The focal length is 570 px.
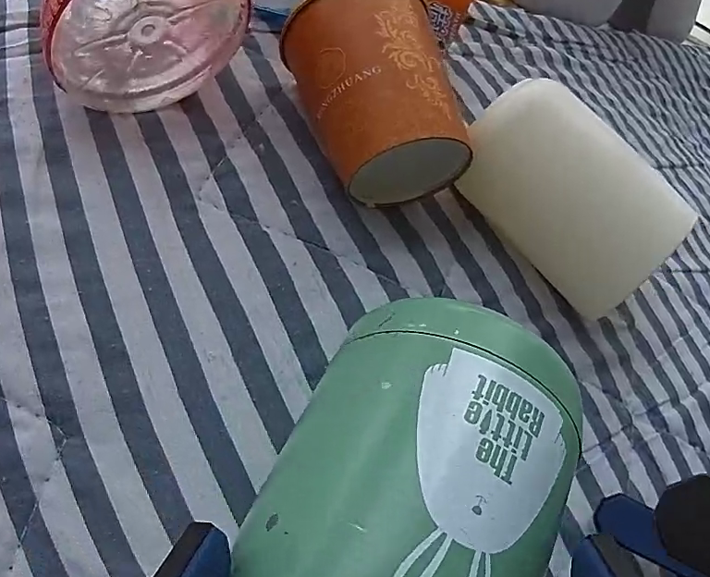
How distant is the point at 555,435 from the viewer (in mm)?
118

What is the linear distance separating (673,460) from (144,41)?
299 millimetres

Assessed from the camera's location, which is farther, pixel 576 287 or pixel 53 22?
pixel 576 287

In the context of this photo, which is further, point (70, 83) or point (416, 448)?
point (70, 83)

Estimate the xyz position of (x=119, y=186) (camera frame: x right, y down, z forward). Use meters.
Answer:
(-0.091, -0.042, 0.205)

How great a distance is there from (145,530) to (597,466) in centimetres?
17.8

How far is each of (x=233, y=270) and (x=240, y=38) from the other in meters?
0.10

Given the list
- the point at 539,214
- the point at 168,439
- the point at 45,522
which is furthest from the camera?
the point at 539,214

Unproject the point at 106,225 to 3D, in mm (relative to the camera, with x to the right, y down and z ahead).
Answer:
(-91, -26, 194)

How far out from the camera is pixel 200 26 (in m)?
0.21

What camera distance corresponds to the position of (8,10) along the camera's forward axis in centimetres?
23.3

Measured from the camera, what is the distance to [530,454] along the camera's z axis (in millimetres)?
112

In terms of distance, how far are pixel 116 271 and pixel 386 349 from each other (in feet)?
0.36

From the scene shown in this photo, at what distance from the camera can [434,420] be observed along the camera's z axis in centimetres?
11.2

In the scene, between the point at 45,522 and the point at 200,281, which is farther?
the point at 200,281

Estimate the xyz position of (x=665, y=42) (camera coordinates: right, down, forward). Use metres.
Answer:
(0.330, -0.288, 0.523)

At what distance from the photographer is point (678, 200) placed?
0.21 metres

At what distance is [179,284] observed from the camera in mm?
193

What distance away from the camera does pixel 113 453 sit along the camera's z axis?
0.15m

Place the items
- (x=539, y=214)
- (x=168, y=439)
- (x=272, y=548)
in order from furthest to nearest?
(x=539, y=214)
(x=168, y=439)
(x=272, y=548)

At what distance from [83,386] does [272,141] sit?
135mm

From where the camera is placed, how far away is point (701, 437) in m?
0.25

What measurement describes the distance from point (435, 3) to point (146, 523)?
275 millimetres
